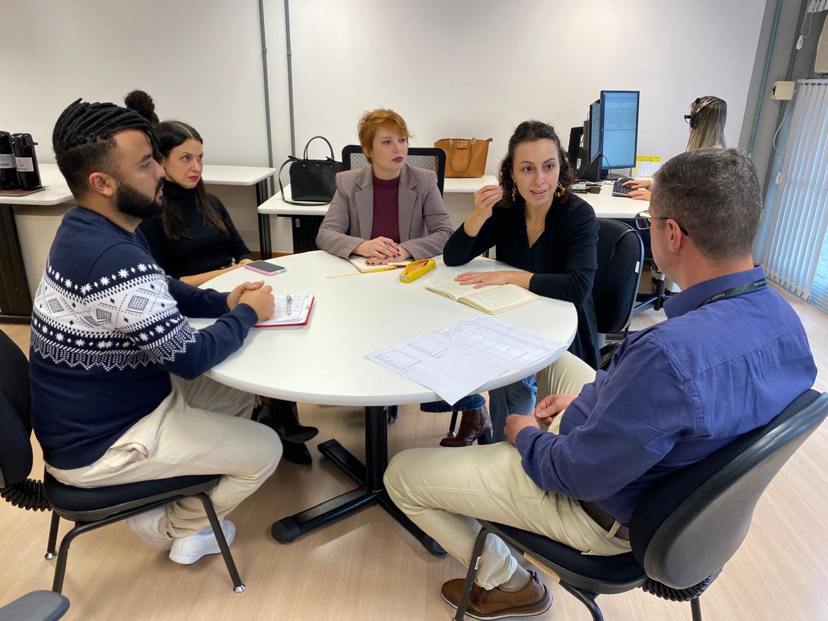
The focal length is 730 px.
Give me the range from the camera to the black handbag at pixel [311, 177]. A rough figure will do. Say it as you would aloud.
Three hundred fifty-three centimetres
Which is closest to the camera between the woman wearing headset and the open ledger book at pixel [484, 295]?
The open ledger book
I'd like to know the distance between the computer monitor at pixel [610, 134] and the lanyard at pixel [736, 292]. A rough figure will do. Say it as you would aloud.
Two hundred sixty-three centimetres
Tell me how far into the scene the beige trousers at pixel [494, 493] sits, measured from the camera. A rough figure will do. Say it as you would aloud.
One hundred seventy-one centimetres
